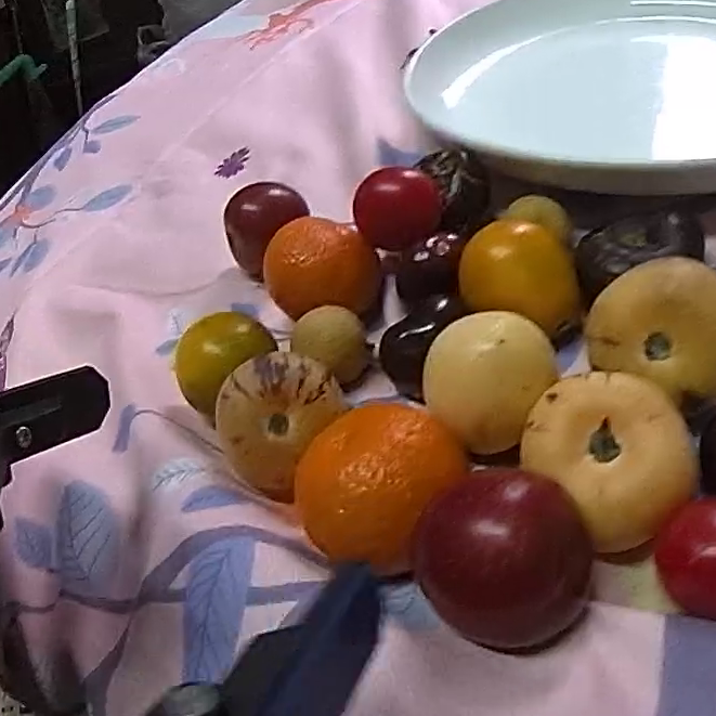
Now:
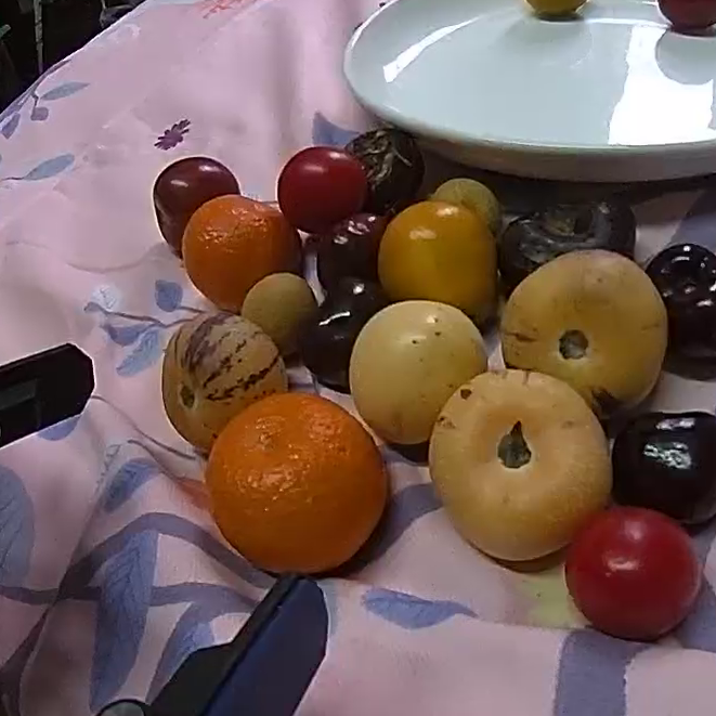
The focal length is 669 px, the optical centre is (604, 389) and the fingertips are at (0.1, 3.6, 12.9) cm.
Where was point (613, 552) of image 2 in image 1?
[700, 540]
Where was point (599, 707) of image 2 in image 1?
[701, 681]
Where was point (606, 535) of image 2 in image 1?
[692, 524]
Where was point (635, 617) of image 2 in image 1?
out of view
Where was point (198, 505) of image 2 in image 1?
[284, 514]
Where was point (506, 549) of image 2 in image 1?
[600, 541]
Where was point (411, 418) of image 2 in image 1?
[494, 424]
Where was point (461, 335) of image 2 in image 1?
[528, 342]
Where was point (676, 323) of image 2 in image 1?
out of view
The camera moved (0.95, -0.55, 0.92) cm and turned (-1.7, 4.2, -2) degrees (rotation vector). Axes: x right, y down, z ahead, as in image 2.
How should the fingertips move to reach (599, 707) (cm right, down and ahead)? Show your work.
Match in image 1: (701, 681)
Lens distortion: significant, but it mostly cancels in the depth
Corrected for the turn = (701, 681) rotated by (1.7, -4.2, 2) degrees = (641, 658)
Shift in y = 658 - 707 = -49 px
Pixels from centre = 658 - 389 = 269 px
Depth = (focal length * move down - pixels from centre * move ahead) / shift = (669 * (-0.55) - 269 * 0.92) / (-49) = (-367.95 - 247.48) / (-49) = -615.43 / (-49) = 12.6 cm
Right of the camera ≈ -0.1 cm
Down from the camera ≈ 6.5 cm
Offset = (right, down, depth) - fingertips = (-0.1, 6.5, 12.6) - (0.1, 3.6, 12.9) = (-0.2, 2.9, -0.3) cm
Is that point where the fingertips would close? no
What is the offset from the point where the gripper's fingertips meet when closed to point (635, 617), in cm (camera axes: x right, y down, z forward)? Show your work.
Match in image 1: out of view, so can't triangulate
Estimated depth ≈ 13.8 cm
Right of the camera ≈ 0.7 cm
Down from the camera ≈ 4.9 cm
Offset = (right, down, depth) - fingertips = (0.7, 4.9, 13.8) - (0.1, 3.6, 12.9) = (0.6, 1.3, 0.9) cm
Is that point where the fingertips would close? maybe
